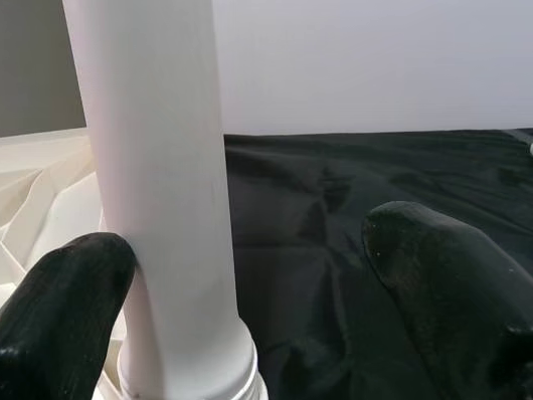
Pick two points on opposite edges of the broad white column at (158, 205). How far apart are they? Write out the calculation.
True span ≈ 3.2 cm
Opposite edges: (105, 213), (227, 196)
Span in the image = √((227 − 105)² + (213 − 196)²) = 123 px
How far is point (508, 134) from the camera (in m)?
0.495
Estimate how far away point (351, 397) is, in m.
0.201
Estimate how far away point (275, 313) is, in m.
0.265
